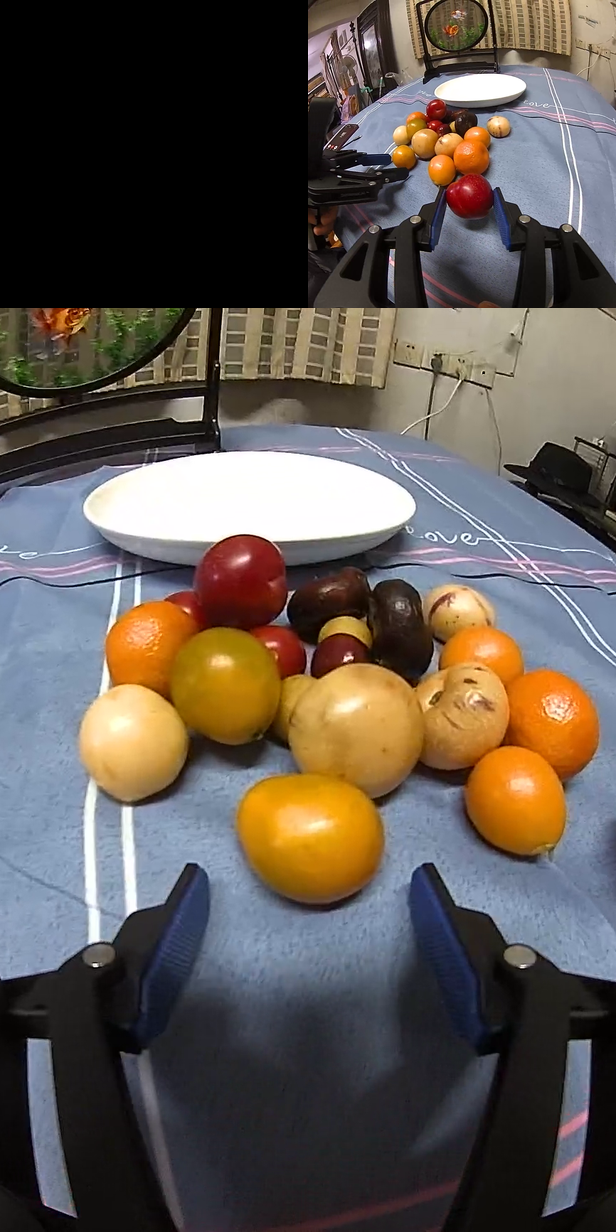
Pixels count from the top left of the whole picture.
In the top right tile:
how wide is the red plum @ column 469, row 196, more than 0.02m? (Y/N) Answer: Y
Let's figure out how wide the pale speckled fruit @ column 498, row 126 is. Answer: 0.041m
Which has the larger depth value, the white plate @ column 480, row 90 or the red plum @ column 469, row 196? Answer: the white plate
